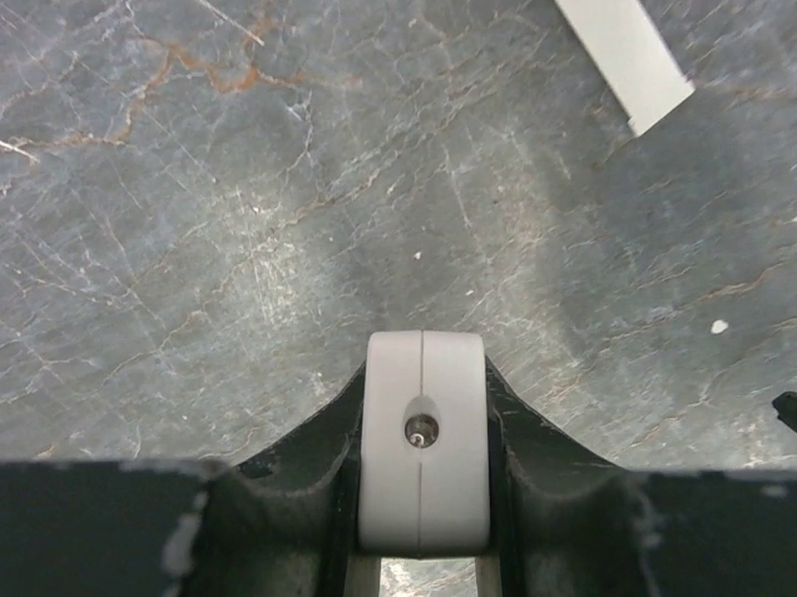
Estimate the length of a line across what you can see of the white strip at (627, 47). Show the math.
Physical span ≈ 2.5 cm
Edges: (597, 66), (657, 30)
Span in the image = √((657 − 597)² + (66 − 30)²) = 70 px
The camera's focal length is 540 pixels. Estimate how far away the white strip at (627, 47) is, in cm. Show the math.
Distance = focal length × physical span ÷ span in the image = 540 × 2.5 ÷ 70 = 19.3 cm
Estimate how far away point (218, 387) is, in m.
0.22
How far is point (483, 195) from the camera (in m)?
0.21
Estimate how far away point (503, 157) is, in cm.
20.4
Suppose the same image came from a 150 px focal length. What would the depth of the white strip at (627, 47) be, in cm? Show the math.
Distance = focal length × physical span ÷ span in the image = 150 × 2.5 ÷ 70 = 5.4 cm
